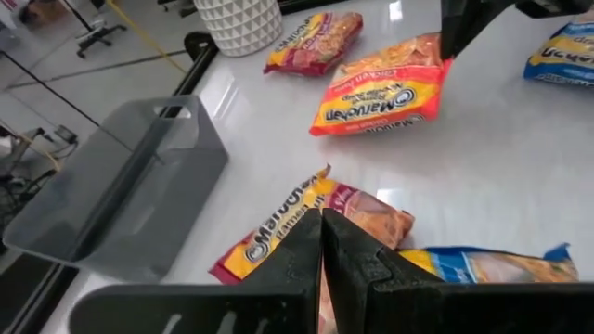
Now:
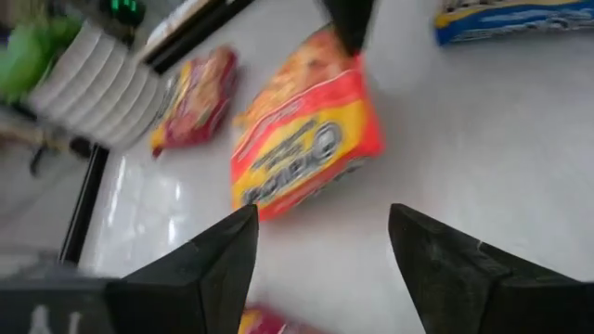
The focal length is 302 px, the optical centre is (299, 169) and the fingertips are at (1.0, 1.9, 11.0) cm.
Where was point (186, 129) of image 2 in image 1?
[308, 60]
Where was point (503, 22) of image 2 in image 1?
[576, 76]
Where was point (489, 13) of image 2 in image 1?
[570, 67]
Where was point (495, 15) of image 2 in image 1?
[573, 69]
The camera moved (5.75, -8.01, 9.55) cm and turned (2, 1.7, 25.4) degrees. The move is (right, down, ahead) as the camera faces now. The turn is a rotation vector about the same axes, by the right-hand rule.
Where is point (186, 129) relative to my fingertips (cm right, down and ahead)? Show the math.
In image 1: (308, 60)
Lens distortion: small
Without the rotation = (308, 60) rotated by (-2, -1.7, -25.4) degrees = (254, 80)
Parallax in x = 254 - 186 = 68 px
Pixels from centre = 254 - 299 = -45 px
Depth = (focal length × move right - pixels from centre × move ahead) / parallax = (302 × 5.75 - (-45) × 9.55) / 68 = (1736.5 - (-429.75)) / 68 = 2166.25 / 68 = 31.9 cm
Right of the camera ≈ -12.1 cm
Down from the camera ≈ -4.3 cm
Offset = (right, down, depth) - fingertips = (-12.1, -4.3, 31.9) - (1.0, 1.9, 11.0) = (-13.1, -6.2, 20.9) cm
Between the fingers? no
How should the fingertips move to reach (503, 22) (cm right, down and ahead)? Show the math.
In image 1: (576, 76)
Lens distortion: small
Without the rotation = (576, 76) rotated by (-2, -1.7, -25.4) degrees = (495, -14)
Parallax in y = -14 - 22 = -36 px
Pixels from centre = -14 - 169 = -183 px
Depth = (focal length × move down - pixels from centre × move ahead) / parallax = (302 × (-8.01) - (-183) × 9.55) / (-36) = (-2419.02 - (-1747.65)) / (-36) = -671.37 / (-36) = 18.6 cm
Right of the camera ≈ 12.8 cm
Down from the camera ≈ -9.2 cm
Offset = (right, down, depth) - fingertips = (12.8, -9.2, 18.6) - (1.0, 1.9, 11.0) = (11.8, -11.1, 7.6) cm
Between the fingers? no
